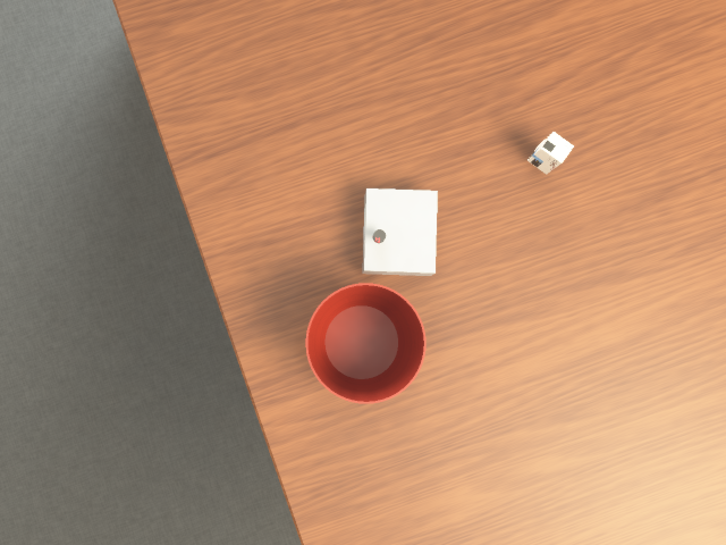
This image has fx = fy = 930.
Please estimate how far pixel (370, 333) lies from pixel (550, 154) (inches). 7.7 inches
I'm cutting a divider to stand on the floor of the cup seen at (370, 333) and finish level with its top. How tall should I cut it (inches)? 3.2 inches
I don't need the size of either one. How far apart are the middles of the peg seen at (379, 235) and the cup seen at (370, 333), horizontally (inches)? 3.2 inches
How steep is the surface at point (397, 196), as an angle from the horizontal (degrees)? 0°
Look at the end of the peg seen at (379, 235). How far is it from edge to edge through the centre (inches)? 0.4 inches
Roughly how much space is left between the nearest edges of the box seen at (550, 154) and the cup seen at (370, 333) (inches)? 6.2 inches
